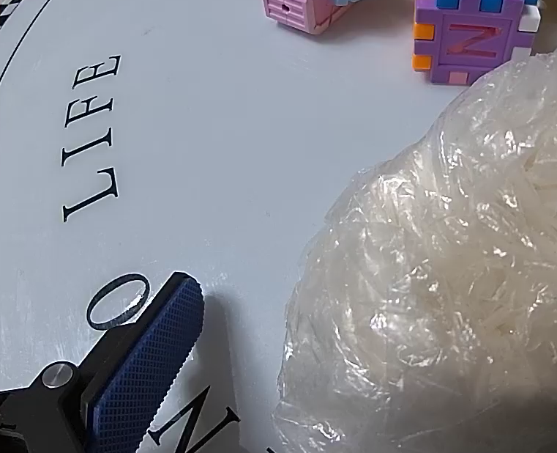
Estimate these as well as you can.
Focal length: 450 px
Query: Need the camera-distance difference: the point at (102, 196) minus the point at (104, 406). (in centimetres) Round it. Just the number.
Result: 7
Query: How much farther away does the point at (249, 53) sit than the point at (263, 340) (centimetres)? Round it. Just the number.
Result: 5
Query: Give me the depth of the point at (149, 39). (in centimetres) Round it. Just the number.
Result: 19
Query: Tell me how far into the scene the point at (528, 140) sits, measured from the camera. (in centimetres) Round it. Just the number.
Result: 6
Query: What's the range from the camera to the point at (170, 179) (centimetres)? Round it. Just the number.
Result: 15
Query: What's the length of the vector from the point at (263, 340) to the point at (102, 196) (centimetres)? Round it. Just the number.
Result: 8
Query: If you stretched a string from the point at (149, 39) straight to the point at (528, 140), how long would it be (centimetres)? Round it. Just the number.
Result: 18
